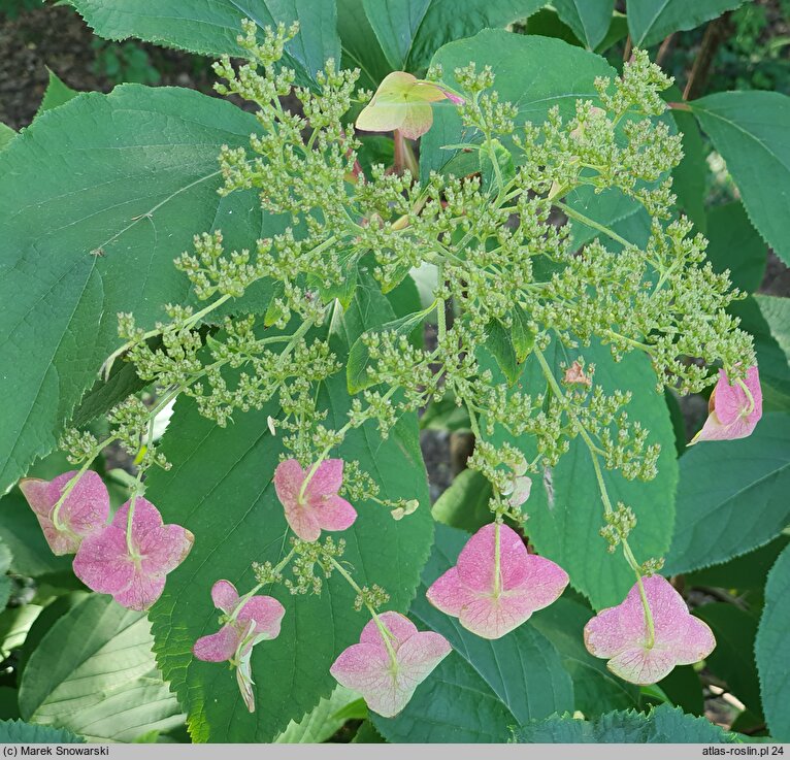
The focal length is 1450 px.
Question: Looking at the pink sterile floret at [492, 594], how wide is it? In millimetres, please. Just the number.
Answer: 34

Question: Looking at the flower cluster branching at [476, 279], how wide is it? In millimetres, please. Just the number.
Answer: 149

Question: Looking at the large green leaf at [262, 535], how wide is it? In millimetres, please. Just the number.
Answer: 81

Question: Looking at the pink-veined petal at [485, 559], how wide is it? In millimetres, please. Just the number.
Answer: 18

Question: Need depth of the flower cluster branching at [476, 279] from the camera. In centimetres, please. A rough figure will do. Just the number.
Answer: 34

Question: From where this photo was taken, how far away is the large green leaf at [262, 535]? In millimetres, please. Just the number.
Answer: 411

